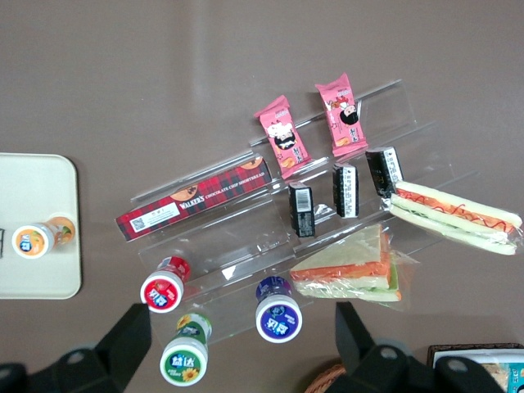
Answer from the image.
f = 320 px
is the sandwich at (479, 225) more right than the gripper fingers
Yes.

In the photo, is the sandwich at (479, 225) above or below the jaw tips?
Above.

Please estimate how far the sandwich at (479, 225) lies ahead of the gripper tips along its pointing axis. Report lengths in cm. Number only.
21.6

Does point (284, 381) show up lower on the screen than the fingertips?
Yes.

